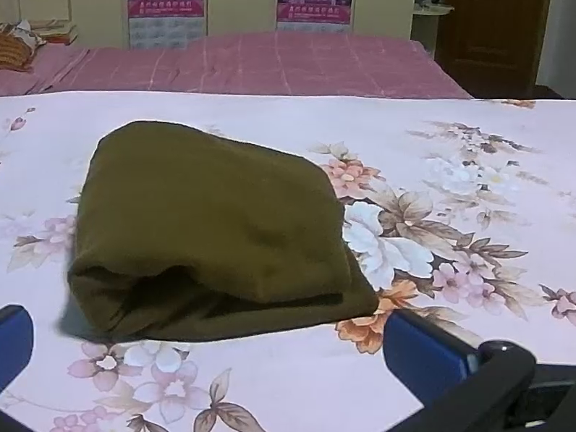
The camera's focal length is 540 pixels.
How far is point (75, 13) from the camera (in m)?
2.472
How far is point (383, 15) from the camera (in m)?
2.478
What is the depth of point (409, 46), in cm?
202.6
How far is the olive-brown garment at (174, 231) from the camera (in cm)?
42.3
